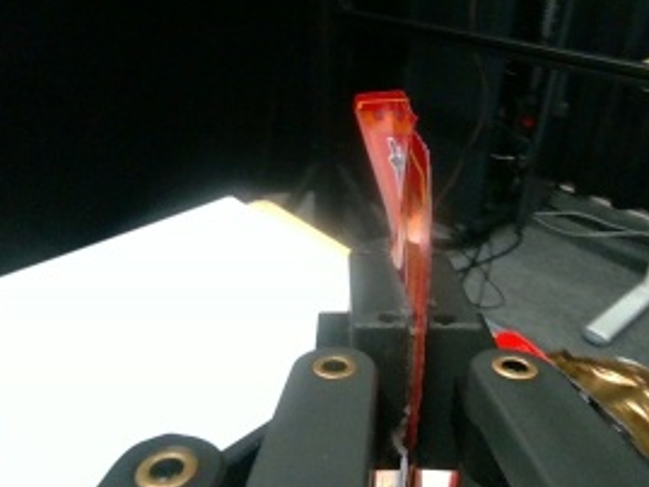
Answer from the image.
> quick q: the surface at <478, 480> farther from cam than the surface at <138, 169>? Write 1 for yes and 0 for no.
0
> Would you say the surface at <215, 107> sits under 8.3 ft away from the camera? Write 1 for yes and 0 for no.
1
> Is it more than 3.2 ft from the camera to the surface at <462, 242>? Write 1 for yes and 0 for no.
1
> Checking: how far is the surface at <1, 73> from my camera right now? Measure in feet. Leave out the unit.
3.6
